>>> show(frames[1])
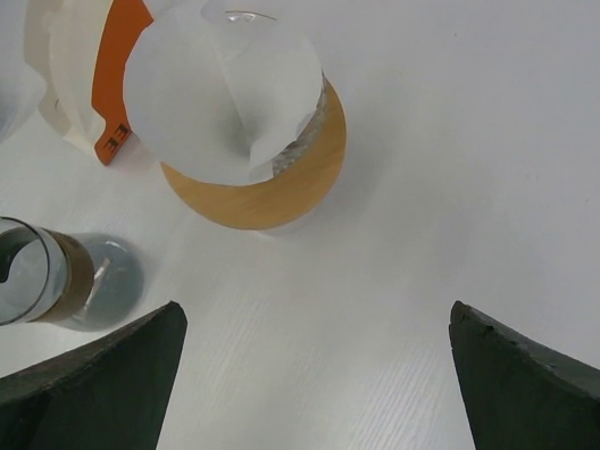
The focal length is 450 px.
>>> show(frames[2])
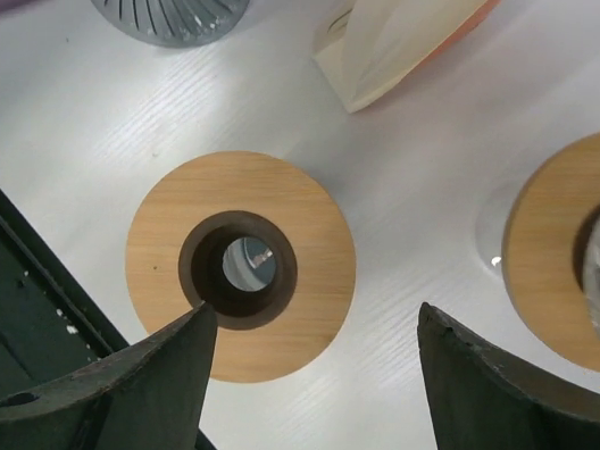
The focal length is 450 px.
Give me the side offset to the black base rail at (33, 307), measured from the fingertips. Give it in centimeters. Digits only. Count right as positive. -25.6
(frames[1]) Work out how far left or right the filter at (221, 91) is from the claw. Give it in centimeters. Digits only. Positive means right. -5.8
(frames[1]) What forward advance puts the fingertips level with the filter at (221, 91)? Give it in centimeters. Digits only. 15.9
